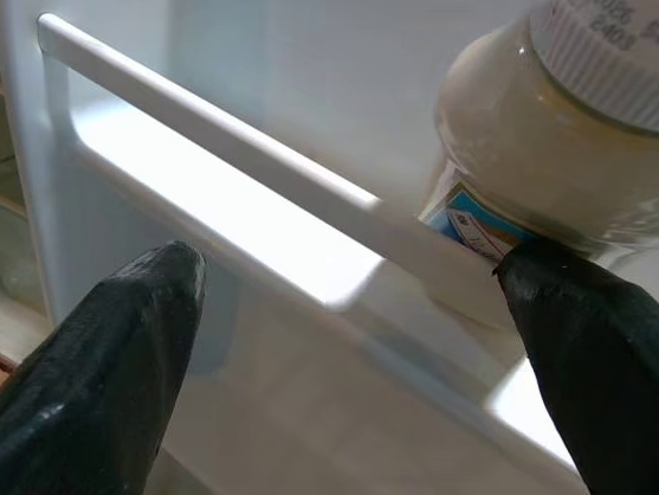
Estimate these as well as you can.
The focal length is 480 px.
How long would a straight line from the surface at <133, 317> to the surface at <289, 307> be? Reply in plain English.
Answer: Somewhere around 9.7cm.
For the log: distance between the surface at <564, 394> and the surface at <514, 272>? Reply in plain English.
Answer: Straight line: 2.5cm.
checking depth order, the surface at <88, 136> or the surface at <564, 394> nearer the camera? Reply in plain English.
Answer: It's the surface at <564, 394>.
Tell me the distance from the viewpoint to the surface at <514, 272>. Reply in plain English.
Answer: It's 9.5cm away.
